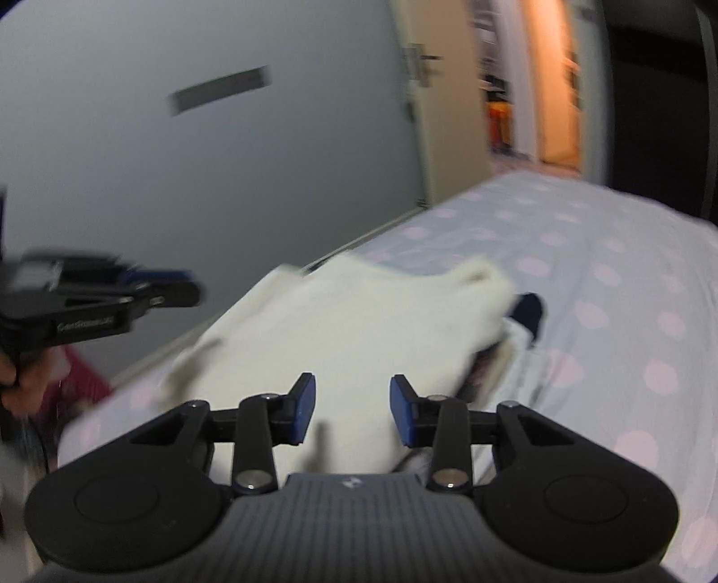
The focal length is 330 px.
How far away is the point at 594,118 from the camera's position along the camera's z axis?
1368 millimetres

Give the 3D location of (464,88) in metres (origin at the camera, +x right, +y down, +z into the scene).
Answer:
(0.708, -1.385, 1.768)

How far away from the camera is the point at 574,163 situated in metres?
2.717

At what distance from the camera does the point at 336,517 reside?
0.154ft

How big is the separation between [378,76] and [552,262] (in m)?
1.414

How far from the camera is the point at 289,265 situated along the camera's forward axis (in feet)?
5.514

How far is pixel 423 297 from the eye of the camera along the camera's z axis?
286 mm

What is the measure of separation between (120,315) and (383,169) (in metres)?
1.769

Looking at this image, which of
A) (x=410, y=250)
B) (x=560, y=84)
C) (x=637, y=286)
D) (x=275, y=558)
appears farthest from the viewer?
(x=560, y=84)

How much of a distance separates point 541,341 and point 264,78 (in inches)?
56.00

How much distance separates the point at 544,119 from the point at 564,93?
0.535m

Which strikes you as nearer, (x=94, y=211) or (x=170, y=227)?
(x=94, y=211)

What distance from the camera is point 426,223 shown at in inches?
35.58

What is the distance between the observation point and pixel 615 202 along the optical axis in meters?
0.818

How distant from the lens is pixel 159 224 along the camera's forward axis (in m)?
1.201

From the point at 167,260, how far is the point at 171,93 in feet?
2.355

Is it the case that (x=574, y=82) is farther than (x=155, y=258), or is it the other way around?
(x=574, y=82)

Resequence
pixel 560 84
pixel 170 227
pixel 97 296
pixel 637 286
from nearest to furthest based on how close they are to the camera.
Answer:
1. pixel 97 296
2. pixel 637 286
3. pixel 170 227
4. pixel 560 84

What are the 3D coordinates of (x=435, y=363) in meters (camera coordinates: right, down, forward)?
(0.057, 0.043, 0.229)

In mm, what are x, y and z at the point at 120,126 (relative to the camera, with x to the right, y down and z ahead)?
(-902, -678, 923)

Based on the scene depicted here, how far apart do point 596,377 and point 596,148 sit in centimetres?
186.4

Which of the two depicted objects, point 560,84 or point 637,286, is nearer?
point 637,286

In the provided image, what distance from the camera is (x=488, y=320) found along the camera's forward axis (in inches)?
9.87
